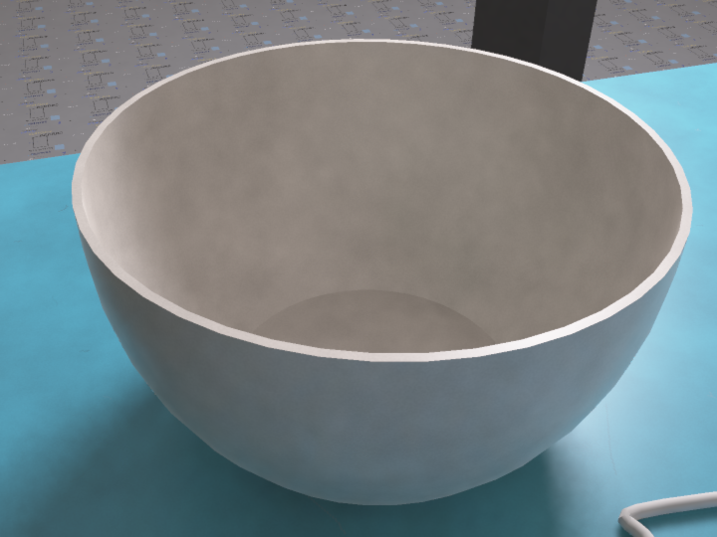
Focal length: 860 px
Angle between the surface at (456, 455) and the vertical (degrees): 11
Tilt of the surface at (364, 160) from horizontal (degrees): 72
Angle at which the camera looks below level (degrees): 37
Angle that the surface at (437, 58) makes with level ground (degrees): 89
